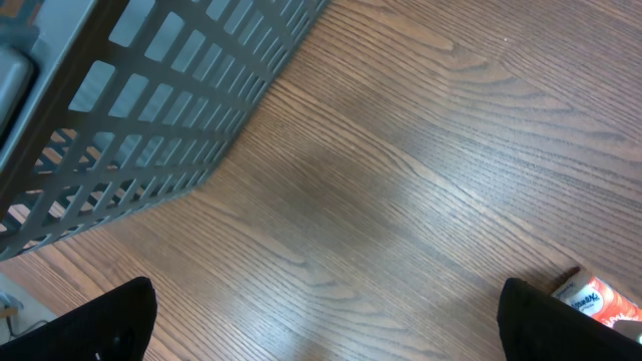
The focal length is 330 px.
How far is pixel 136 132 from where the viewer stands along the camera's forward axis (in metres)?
0.20

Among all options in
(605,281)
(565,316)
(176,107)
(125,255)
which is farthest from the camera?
(125,255)

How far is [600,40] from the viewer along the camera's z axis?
0.31m

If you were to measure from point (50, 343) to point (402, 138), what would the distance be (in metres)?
0.33

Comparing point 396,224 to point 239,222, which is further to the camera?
point 239,222

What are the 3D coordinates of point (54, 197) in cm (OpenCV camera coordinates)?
(-14.2, 0.8, 17.1)

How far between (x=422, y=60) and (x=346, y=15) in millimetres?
97

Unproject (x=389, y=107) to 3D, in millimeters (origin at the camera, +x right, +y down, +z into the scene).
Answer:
(73, -80, 351)

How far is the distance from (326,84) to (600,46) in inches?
10.69

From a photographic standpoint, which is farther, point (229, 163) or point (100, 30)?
point (229, 163)

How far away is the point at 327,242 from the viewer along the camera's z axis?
1.204 feet

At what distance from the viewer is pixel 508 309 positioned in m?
0.09

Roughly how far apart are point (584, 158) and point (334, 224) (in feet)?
0.85

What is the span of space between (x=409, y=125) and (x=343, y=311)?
21.8 centimetres

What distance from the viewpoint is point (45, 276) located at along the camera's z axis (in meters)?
0.43

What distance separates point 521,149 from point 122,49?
34.7 centimetres

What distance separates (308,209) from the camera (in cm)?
36.9

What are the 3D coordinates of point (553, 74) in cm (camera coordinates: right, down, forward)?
(23.1, -10.7, 32.2)

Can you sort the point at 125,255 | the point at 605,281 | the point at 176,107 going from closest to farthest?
the point at 176,107 < the point at 605,281 < the point at 125,255

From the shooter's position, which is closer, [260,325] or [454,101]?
[454,101]

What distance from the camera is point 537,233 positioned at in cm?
33.0

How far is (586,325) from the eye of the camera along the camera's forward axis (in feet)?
0.22

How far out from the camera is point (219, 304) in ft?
1.29
